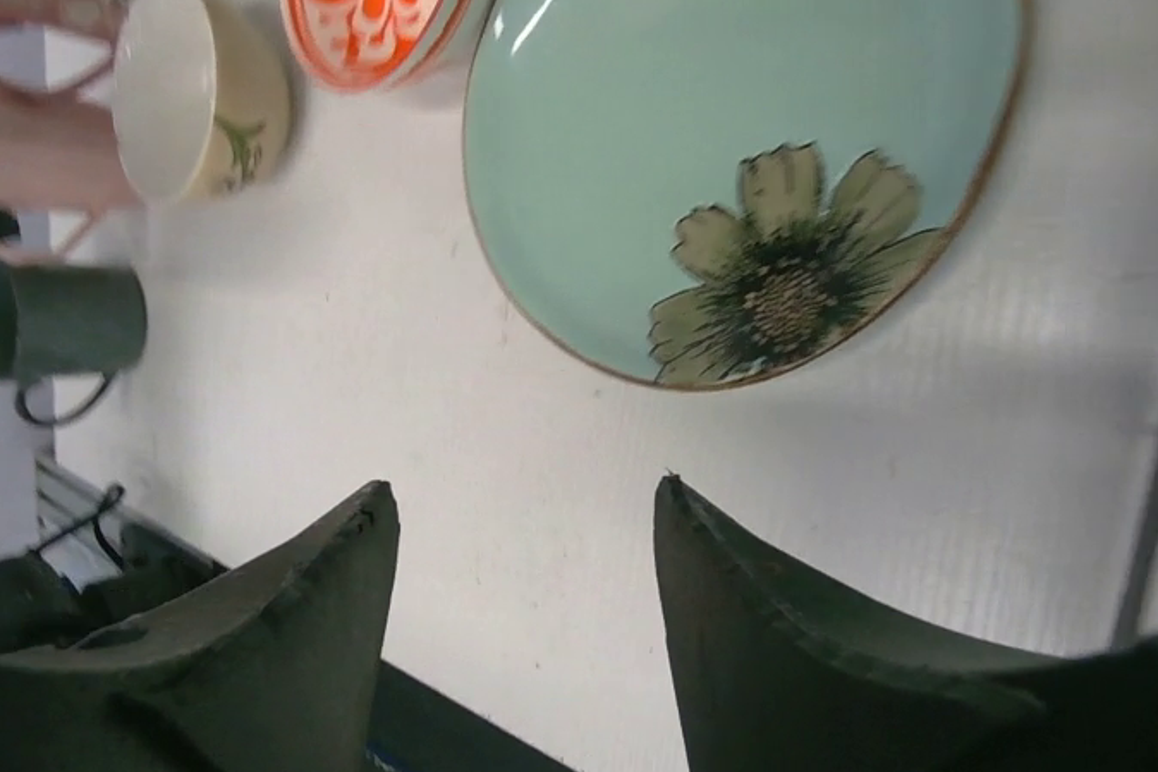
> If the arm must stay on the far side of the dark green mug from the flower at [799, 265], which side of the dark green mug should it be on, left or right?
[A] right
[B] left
B
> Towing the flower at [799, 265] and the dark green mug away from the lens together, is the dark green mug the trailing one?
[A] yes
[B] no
B
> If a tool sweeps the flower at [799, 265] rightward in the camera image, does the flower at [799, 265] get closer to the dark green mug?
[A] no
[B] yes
A
